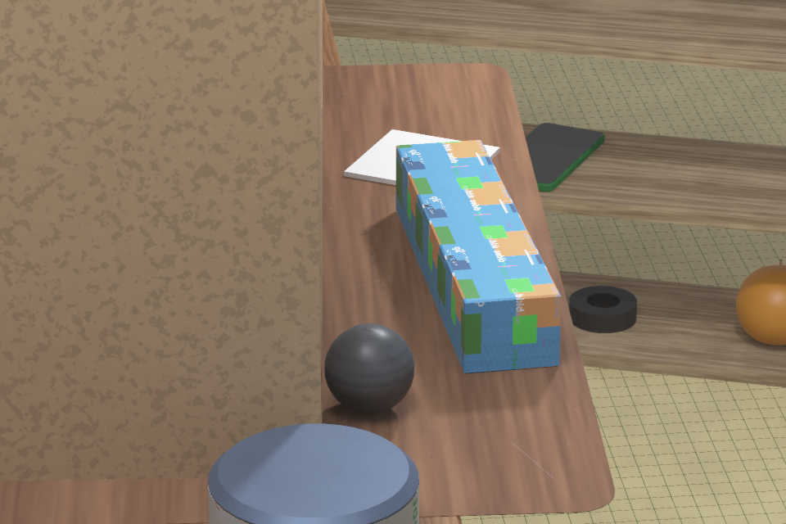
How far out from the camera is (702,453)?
249.1 cm

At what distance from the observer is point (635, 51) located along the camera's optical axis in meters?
2.500

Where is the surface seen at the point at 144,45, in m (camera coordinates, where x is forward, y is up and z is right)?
(1.116, 0.085, -0.098)

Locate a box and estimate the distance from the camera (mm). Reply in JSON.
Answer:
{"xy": [477, 258], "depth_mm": 1312}

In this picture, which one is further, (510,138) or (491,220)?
(510,138)

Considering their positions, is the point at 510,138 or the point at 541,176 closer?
the point at 510,138

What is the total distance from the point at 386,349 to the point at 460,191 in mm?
170

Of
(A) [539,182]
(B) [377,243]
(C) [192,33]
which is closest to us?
(C) [192,33]

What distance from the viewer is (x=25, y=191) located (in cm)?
114.2

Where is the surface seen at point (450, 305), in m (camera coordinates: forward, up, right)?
(1.308, -0.020, 0.027)

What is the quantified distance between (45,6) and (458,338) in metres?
0.283

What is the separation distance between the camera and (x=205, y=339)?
117.2 centimetres

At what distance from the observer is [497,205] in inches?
53.82

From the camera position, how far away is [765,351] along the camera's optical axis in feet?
8.668

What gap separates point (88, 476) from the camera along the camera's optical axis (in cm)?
119.8

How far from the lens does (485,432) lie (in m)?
1.236

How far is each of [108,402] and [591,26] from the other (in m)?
1.421

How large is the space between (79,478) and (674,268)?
5.553 ft
